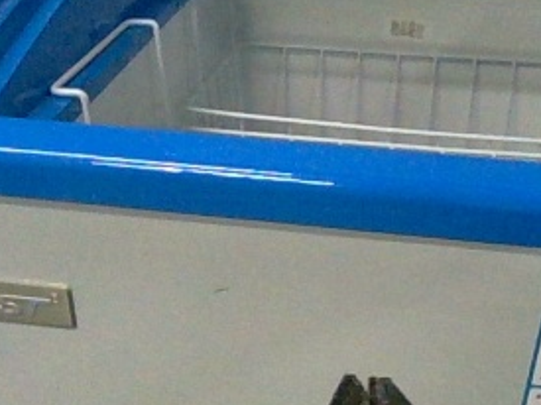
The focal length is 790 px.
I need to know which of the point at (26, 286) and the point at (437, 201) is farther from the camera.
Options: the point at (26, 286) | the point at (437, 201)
the point at (26, 286)
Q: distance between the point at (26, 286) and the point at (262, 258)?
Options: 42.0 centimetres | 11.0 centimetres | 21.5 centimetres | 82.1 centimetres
11.0 centimetres
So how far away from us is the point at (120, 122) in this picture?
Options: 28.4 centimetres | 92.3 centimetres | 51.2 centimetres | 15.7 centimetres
51.2 centimetres
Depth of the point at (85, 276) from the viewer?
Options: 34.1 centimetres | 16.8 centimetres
34.1 centimetres
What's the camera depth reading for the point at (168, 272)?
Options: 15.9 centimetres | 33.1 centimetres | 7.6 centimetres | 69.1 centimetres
33.1 centimetres
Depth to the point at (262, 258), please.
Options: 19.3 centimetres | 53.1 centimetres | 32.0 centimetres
32.0 centimetres
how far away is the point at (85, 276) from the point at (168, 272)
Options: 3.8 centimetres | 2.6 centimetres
3.8 centimetres
